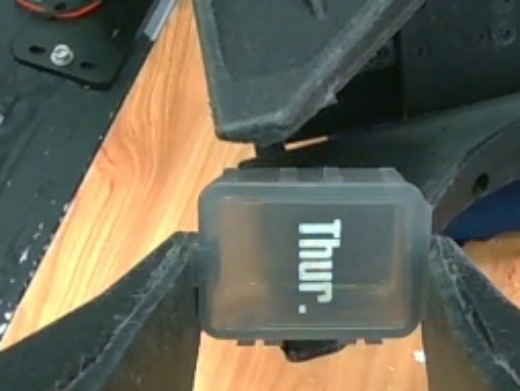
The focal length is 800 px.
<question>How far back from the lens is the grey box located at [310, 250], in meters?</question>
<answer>Around 0.134 m.</answer>
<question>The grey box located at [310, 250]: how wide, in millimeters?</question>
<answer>Around 38 mm.</answer>
